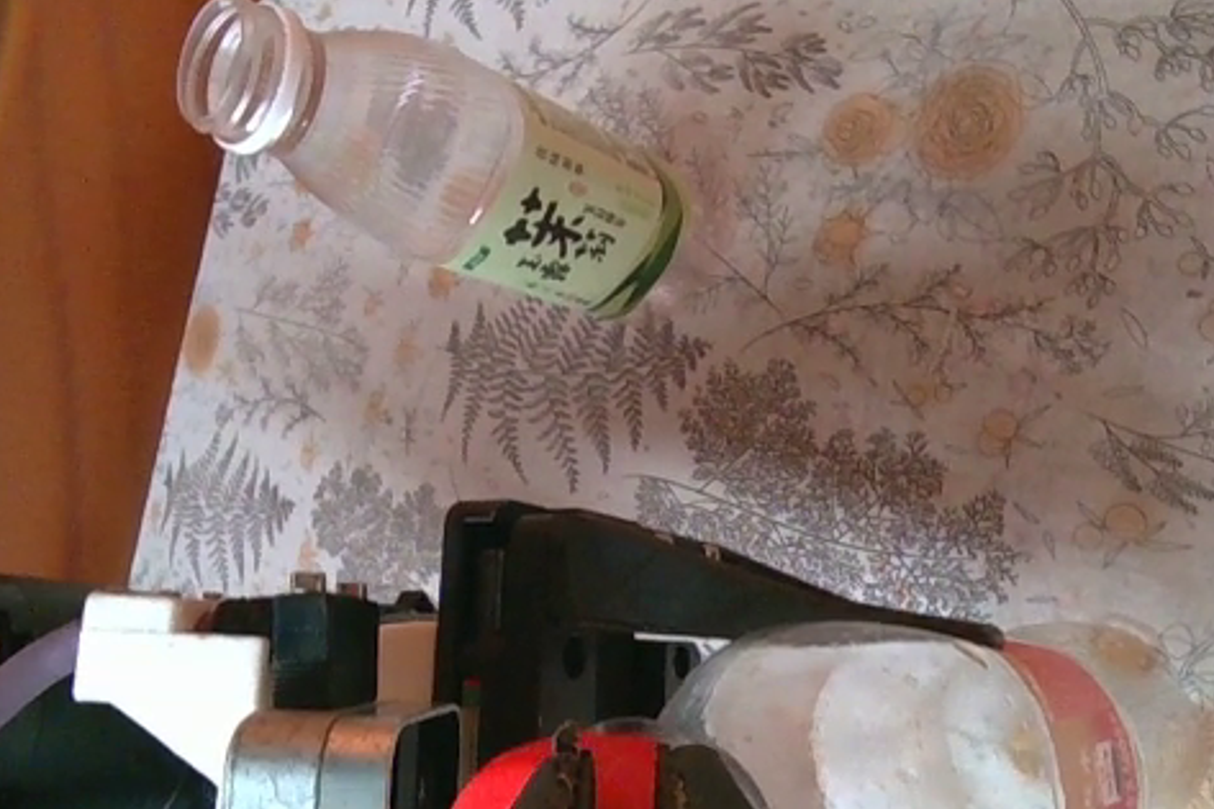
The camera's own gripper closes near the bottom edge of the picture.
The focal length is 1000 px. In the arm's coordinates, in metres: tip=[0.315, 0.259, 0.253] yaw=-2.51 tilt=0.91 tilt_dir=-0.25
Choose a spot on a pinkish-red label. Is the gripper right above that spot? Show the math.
Pinkish-red label: pixel (1097, 756)
Where the gripper would land: (942, 744)
Error right in the image ≈ 0.014 m
Error up in the image ≈ -0.003 m
Image right, in the arm's axes = (cos(yaw), sin(yaw)) = (cos(-2.51), sin(-2.51)) = (-0.807, -0.590)
Image up, in the arm's axes = (-sin(yaw), cos(yaw)) = (0.590, -0.807)
Move = error right · image right + error up · image up = 0.014 · (-0.807, -0.590) + (-0.003) · (0.590, -0.807) = (-0.013, -0.006) m
New position = tip + move = (0.315, 0.259) + (-0.013, -0.006) = (0.302, 0.253) m
Distance to move = √((-0.013)² + (-0.006)²) = 0.014 m
Lined up (within 0.02 m)? 0.014 < 0.02, so yes
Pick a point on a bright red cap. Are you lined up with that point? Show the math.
Bright red cap: pixel (622, 756)
Where the gripper would land: (942, 744)
Error right in the image ≈ -0.007 m
Error up in the image ≈ 0.004 m
Image right, in the arm's axes = (cos(yaw), sin(yaw)) = (cos(-2.51), sin(-2.51)) = (-0.807, -0.590)
Image up, in the arm's axes = (-sin(yaw), cos(yaw)) = (0.590, -0.807)
Move = error right · image right + error up · image up = -0.007 · (-0.807, -0.590) + 0.004 · (0.590, -0.807) = (0.008, 0.001) m
New position = tip + move = (0.315, 0.259) + (0.008, 0.001) = (0.323, 0.260) m
Distance to move = √(0.008² + 0.001²) = 0.008 m
Lined up (within 0.02 m)? 0.008 < 0.02, so yes
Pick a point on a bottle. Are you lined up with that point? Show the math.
Bottle: pixel (481, 178)
Where the gripper would land: (942, 744)
Error right in the image ≈ -0.145 m
Error up in the image ≈ 0.156 m
Image right, in the arm's axes = (cos(yaw), sin(yaw)) = (cos(-2.51), sin(-2.51)) = (-0.807, -0.590)
Image up, in the arm's axes = (-sin(yaw), cos(yaw)) = (0.590, -0.807)
Move = error right · image right + error up · image up = -0.145 · (-0.807, -0.590) + 0.156 · (0.590, -0.807) = (0.209, -0.040) m
New position = tip + move = (0.315, 0.259) + (0.209, -0.040) = (0.524, 0.219) m
Distance to move = √(0.209² + (-0.040)²) = 0.213 m
Lined up (within 0.02 m)? 0.213 ≥ 0.02, so no
